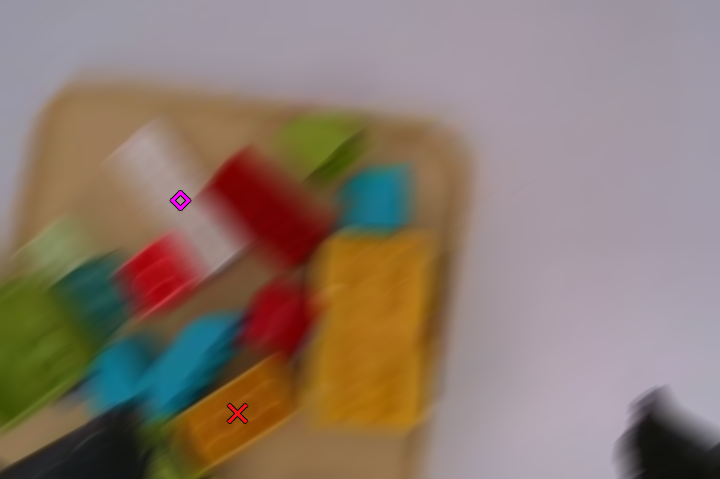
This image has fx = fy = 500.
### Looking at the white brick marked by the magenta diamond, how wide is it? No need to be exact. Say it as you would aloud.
three centimetres

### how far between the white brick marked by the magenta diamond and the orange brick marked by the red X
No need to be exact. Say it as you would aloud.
thirteen centimetres

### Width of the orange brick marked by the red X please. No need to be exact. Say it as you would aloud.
three centimetres

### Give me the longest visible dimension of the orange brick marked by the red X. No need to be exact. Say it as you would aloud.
six centimetres

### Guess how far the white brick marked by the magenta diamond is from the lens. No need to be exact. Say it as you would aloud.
twenty-nine centimetres

